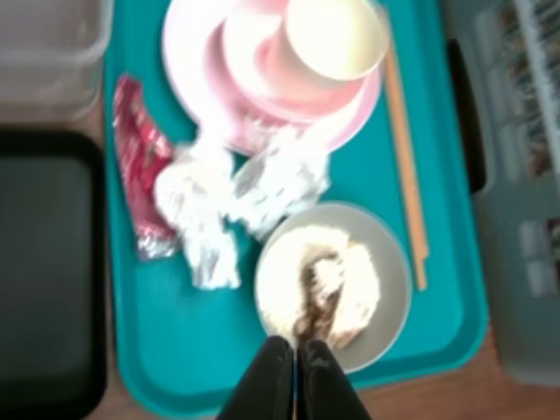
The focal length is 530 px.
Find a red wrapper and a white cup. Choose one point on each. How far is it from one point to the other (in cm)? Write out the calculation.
Red wrapper: pixel (142, 144), depth ≈ 36.9 cm
White cup: pixel (330, 46), depth ≈ 36.7 cm
Difference across the image ≈ 14.8 cm
Depth difference = 36.9 - 36.7 = 0.2 cm
Total distance = sqrt(difference across the image^2 + depth difference^2) = sqrt(14.8^2 + 0.2^2) = 14.8 cm
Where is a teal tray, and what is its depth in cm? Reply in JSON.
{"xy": [189, 330], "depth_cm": 37.9}
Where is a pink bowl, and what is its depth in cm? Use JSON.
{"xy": [289, 99], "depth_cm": 41.8}
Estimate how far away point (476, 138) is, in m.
0.475
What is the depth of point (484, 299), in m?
0.451
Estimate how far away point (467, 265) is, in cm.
45.8
